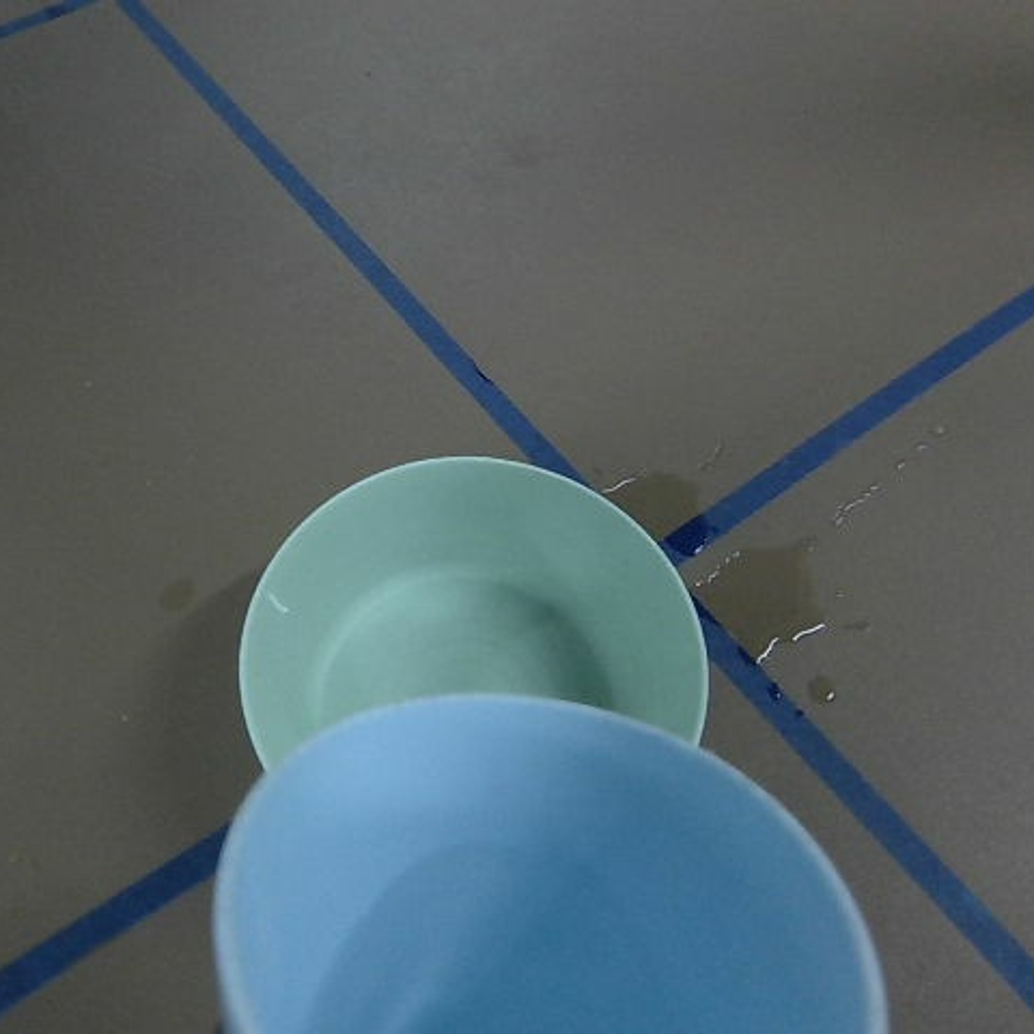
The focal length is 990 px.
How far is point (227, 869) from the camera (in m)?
0.139
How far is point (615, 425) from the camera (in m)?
0.346
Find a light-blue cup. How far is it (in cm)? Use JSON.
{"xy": [459, 862], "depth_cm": 16.6}
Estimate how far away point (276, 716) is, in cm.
26.5
